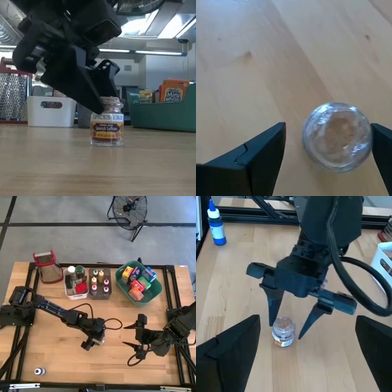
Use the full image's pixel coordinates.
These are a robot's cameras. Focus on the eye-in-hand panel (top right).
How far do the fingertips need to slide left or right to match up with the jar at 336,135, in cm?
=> right 0.3
